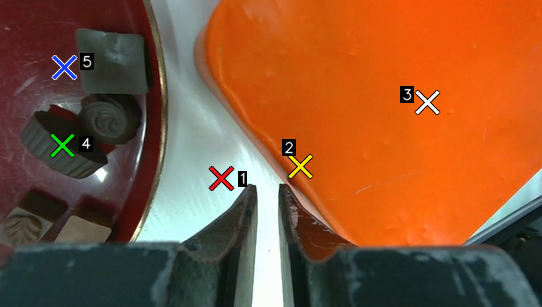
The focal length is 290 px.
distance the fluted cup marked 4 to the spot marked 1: 8.7 cm
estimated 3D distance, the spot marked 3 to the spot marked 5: 18.0 cm
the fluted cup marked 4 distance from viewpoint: 12.8 cm
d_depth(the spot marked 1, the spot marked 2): 5.8 cm
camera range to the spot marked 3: 14.6 cm
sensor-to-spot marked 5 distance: 14.0 cm
